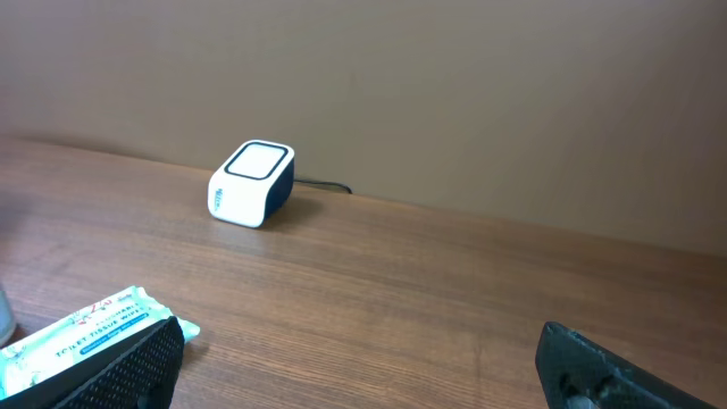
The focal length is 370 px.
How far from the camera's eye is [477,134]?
0.571 meters

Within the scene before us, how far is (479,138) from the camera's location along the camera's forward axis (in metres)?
0.573

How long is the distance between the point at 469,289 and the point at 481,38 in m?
0.345

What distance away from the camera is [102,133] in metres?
0.704

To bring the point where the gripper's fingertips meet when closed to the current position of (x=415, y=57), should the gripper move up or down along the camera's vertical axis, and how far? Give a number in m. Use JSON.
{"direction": "up", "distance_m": 0.249}

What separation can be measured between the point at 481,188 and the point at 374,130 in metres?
0.200

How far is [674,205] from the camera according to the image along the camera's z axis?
1.838 ft

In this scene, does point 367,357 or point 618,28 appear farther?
point 618,28

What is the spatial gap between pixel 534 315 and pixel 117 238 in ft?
1.645

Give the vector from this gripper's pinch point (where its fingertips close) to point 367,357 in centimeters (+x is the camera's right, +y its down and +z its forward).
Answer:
(0.7, 10.1, 23.0)

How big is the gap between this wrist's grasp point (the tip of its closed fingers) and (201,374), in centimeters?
25.5

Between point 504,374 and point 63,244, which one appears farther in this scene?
point 63,244

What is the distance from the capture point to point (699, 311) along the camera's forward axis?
0.440 meters

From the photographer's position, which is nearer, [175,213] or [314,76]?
[175,213]

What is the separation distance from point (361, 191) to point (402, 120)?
0.144m

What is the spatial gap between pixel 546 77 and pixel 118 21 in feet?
2.235

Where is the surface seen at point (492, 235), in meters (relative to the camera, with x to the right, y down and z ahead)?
(0.202, 0.050, 0.562)

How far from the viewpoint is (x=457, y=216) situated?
0.607m

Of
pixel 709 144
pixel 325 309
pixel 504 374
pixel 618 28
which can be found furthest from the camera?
pixel 709 144

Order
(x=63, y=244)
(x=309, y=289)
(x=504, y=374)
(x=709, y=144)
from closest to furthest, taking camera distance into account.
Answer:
1. (x=504, y=374)
2. (x=309, y=289)
3. (x=63, y=244)
4. (x=709, y=144)

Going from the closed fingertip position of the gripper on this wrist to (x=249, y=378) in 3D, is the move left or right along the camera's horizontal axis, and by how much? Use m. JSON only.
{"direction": "left", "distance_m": 0.088}

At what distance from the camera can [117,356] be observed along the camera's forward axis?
7.1cm

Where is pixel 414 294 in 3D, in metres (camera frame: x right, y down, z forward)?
(0.060, 0.102, 0.412)

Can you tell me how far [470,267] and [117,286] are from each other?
0.404 metres

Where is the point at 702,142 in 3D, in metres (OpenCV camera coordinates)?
(0.485, -0.086, 0.517)

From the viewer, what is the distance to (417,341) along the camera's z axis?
34.8cm

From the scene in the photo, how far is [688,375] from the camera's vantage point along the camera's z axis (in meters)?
0.347
